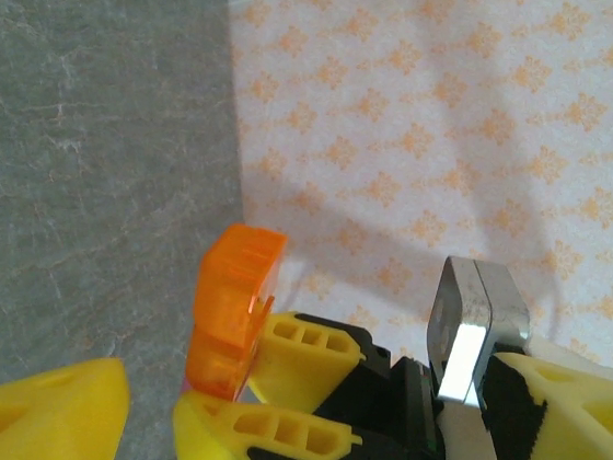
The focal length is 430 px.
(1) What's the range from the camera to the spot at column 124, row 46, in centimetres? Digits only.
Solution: 43.8
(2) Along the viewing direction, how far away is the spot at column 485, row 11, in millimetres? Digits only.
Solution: 665
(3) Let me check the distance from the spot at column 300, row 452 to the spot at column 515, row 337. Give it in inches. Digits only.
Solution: 3.1
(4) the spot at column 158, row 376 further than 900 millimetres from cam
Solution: No
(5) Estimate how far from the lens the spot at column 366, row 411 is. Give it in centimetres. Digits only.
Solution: 19.4
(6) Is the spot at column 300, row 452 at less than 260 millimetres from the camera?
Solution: Yes
